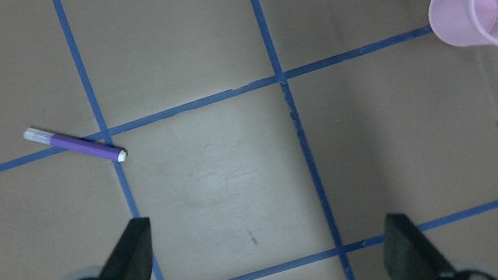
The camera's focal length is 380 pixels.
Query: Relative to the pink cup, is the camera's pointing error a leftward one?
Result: yes
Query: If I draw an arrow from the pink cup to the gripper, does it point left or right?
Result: left
